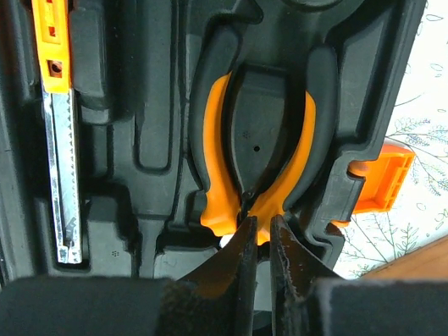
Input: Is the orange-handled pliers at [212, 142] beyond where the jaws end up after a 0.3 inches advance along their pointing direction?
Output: Yes.
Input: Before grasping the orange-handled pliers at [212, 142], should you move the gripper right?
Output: No.
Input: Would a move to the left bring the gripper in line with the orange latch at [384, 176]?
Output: No.
